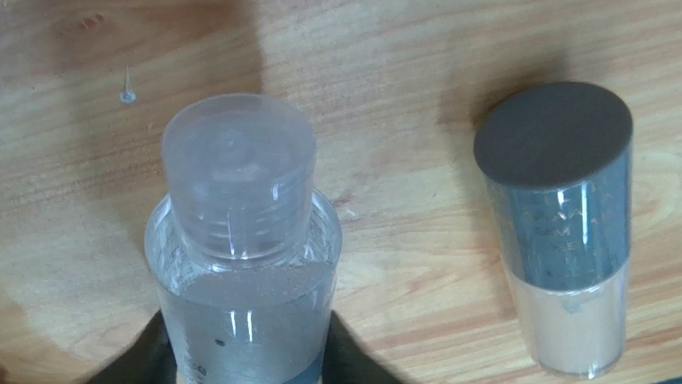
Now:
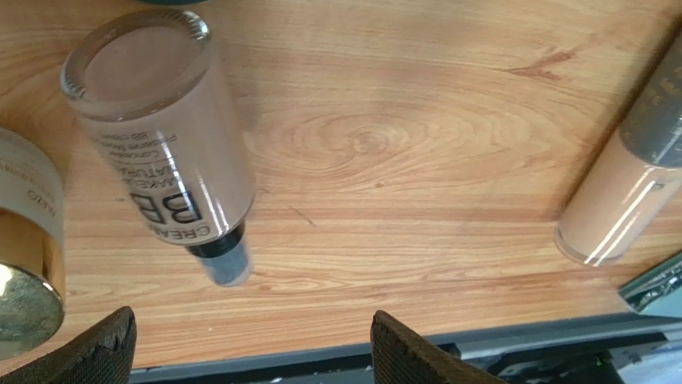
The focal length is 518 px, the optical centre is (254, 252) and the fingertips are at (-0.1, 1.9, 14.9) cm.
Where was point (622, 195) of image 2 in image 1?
[548, 320]
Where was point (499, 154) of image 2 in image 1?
[360, 294]
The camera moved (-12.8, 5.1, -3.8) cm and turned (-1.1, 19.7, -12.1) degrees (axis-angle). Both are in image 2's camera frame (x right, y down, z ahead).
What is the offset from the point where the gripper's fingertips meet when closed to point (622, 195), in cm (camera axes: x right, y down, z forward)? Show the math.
Match in image 1: (548, 320)
Lens distortion: small
Without the rotation = (548, 320) rotated by (1.1, -19.7, 12.1) degrees = (328, 338)
Parallax in x = 328 − 622 = -294 px
Pixels from centre = 328 − 254 = 74 px
Depth = (focal length × move right − pixels from centre × move ahead) / parallax = (518 × (-12.8) − 74 × (-3.8)) / (-294) = (-6630.4 − (-281.2)) / (-294) = -6349.2 / (-294) = 21.6 cm
Right of the camera ≈ 15.5 cm
Down from the camera ≈ -2.4 cm
From the fingertips = (right, down, depth) − fingertips = (15.5, -2.4, 21.6) − (-0.1, 1.9, 14.9) = (15.6, -4.3, 6.7) cm
Between the fingers? no
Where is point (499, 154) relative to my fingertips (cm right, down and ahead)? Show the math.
Match in image 1: (360, 294)
Lens distortion: small
Without the rotation = (360, 294) rotated by (1.1, -19.7, 12.1) degrees = (171, 286)
Parallax in x = 171 − 499 = -328 px
Pixels from centre = 171 − 254 = -83 px
Depth = (focal length × move right − pixels from centre × move ahead) / parallax = (518 × (-12.8) − (-83) × (-3.8)) / (-328) = (-6630.4 − 315.4) / (-328) = -6945.8 / (-328) = 21.2 cm
Right of the camera = (x − centre x) × depth / focal length = (499 − 254) × 21.2 / 518 = 10.0 cm
Down from the camera = (y − centre y) × depth / focal length = (154 − 252) × 21.2 / 518 = -4.0 cm
From the fingertips = (right, down, depth) − fingertips = (10.0, -4.0, 21.2) − (-0.1, 1.9, 14.9) = (10.1, -5.9, 6.3) cm
Between the fingers? no
